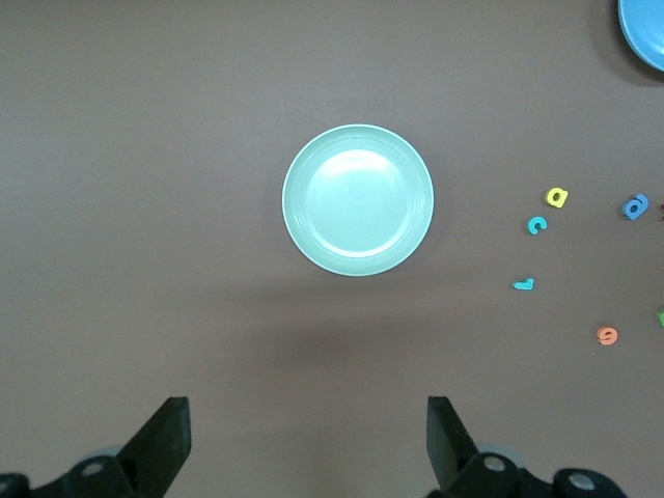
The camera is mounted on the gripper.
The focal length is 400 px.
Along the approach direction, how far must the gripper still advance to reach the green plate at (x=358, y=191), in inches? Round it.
15 inches.
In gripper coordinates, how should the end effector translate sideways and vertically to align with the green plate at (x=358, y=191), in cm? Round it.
Shift 4 centimeters right and 11 centimeters up.
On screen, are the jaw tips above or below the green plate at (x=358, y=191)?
The jaw tips appear below the green plate at (x=358, y=191) in the shot.
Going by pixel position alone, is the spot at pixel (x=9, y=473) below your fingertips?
Yes.
